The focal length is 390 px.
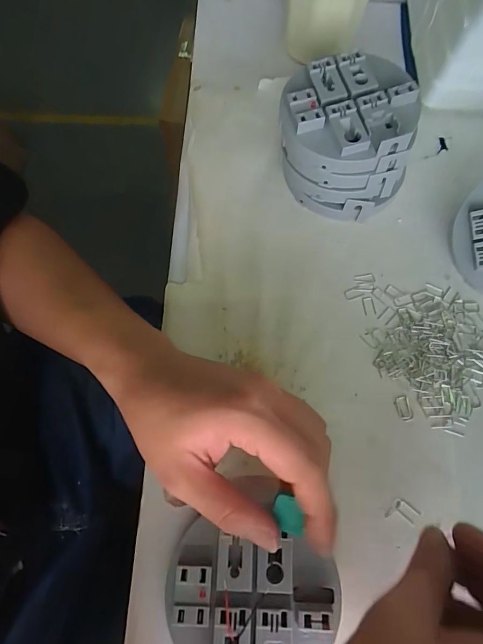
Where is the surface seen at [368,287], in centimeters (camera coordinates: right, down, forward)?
(10.4, -2.8, 31.7)

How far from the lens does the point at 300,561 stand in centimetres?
23.8

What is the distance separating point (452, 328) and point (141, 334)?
237 millimetres

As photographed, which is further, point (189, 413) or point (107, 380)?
point (107, 380)

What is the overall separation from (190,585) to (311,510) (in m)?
0.094

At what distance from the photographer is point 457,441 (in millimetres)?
278

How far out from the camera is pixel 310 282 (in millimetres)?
316

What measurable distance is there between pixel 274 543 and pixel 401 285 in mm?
217

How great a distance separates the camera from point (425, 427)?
28.1 centimetres

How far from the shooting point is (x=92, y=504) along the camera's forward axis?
0.361 meters

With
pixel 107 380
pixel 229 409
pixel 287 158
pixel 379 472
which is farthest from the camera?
pixel 287 158

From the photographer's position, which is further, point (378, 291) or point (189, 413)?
point (378, 291)

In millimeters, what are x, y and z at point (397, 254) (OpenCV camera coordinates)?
(133, -58, 331)

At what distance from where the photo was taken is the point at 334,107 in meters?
0.286

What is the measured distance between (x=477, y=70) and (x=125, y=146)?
1.224 metres

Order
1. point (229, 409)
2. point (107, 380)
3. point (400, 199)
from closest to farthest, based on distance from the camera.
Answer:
1. point (229, 409)
2. point (107, 380)
3. point (400, 199)

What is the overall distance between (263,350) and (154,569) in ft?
0.524

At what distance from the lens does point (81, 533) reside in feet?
1.157

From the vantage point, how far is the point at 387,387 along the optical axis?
28.9 cm

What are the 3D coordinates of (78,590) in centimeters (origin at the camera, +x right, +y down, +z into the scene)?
(-14.1, 23.3, 33.7)

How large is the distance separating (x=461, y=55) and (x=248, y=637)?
1.482 ft

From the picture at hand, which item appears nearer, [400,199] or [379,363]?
[379,363]

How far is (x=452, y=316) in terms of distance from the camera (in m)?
0.309
